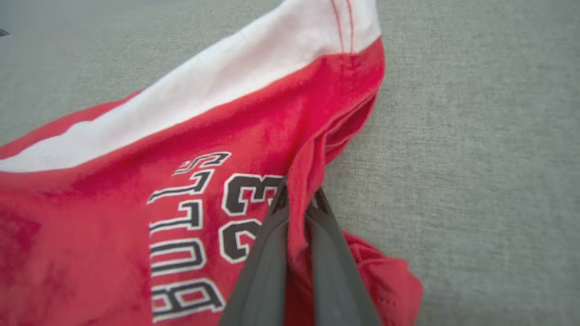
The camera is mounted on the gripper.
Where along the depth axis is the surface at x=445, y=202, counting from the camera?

10.0 cm

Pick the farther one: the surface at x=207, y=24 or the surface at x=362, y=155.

the surface at x=207, y=24

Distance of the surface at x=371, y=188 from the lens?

10.7 cm

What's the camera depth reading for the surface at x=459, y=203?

9.9 cm

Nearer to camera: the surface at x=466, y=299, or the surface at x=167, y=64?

the surface at x=466, y=299

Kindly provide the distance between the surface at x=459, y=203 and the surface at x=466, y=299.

3.9 cm

